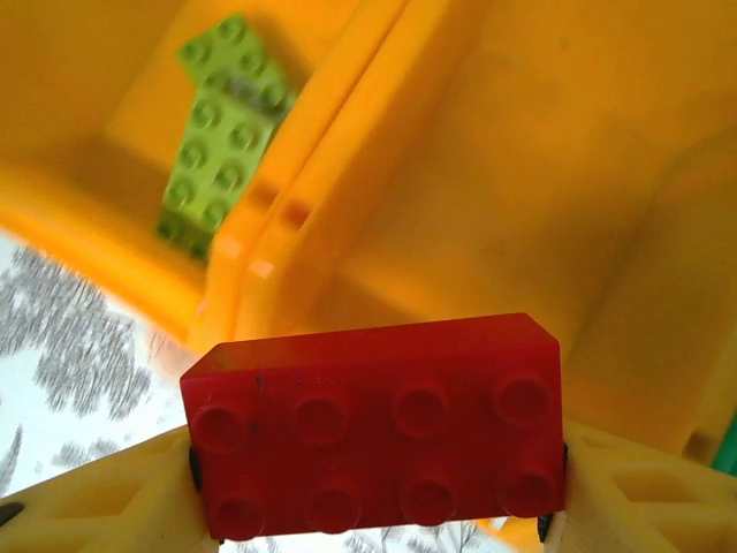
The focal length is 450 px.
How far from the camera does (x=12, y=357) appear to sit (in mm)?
189

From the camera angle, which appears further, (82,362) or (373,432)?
(82,362)

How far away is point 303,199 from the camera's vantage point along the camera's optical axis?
11.2cm

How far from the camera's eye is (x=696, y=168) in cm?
18.0

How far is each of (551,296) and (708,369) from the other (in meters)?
0.062

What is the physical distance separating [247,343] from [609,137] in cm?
17.7

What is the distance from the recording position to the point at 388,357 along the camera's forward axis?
7.3 cm

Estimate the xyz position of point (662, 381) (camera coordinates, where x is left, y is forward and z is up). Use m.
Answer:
(-0.094, 0.143, -0.034)

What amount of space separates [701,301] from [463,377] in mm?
119

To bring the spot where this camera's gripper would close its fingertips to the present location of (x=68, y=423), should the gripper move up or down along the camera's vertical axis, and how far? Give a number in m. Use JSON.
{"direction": "down", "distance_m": 0.026}

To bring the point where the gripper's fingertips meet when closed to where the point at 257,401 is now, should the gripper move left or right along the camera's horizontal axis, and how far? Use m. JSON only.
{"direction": "left", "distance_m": 0.020}

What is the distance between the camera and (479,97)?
0.630 feet

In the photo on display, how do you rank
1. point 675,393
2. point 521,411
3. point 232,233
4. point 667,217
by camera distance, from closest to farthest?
1. point 521,411
2. point 232,233
3. point 675,393
4. point 667,217

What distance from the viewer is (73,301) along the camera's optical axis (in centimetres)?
19.1

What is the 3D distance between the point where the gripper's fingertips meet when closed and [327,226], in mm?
63

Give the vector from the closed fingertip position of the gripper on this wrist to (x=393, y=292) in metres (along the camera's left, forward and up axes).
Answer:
(-0.008, 0.092, 0.029)

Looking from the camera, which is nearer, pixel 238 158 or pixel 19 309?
pixel 238 158

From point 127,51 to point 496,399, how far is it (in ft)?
0.660

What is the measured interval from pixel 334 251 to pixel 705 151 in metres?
0.156

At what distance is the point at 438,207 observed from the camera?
18.8 cm

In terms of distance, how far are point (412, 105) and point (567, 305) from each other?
4.05 inches

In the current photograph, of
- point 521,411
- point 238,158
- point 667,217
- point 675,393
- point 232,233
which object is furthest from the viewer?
point 667,217

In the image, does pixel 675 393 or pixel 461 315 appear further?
pixel 461 315

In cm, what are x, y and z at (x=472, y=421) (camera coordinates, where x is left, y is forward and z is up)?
(-1.6, 7.3, -2.4)

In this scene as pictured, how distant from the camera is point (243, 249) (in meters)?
0.112

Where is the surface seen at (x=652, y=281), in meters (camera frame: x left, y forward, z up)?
(-0.107, 0.170, -0.002)

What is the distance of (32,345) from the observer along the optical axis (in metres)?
0.190
